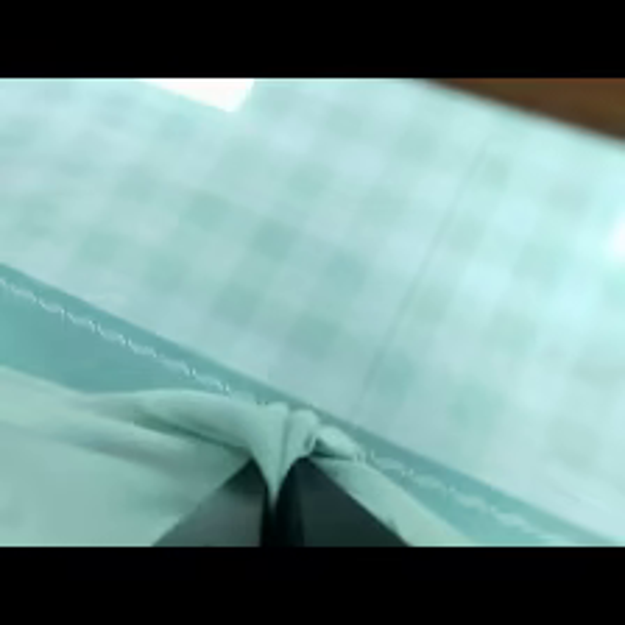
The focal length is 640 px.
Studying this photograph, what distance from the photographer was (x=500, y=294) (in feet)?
1.75

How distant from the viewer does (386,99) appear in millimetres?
615

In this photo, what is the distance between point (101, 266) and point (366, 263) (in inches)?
9.13

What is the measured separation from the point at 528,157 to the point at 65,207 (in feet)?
1.40

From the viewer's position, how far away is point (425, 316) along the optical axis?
20.98 inches

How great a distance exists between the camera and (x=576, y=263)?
1.770 feet

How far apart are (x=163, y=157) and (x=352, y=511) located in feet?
1.71

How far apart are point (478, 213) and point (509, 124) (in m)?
0.10

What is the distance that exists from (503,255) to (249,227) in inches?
8.72

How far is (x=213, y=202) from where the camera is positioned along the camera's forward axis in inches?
22.99

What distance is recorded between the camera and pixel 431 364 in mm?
517

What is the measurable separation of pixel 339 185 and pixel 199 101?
6.61 inches

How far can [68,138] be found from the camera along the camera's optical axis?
0.62 meters

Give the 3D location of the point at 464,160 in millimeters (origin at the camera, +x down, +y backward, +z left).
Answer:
(-171, -586, -177)

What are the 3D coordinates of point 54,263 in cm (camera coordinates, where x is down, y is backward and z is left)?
(-7.4, -56.6, 19.2)

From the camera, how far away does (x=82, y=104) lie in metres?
0.63

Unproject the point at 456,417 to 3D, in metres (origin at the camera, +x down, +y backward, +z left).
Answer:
(0.055, -0.499, -0.144)

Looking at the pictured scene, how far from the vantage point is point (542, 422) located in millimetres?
493
